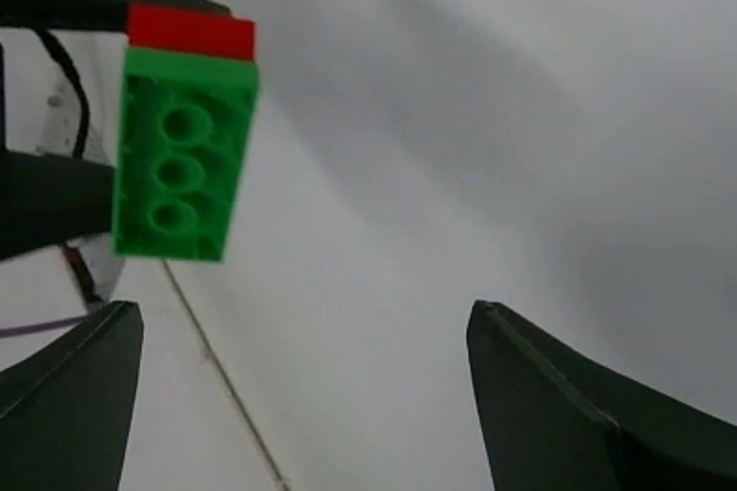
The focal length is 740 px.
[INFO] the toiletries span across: can't see any toiletries
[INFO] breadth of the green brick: 32 millimeters
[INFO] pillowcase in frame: false
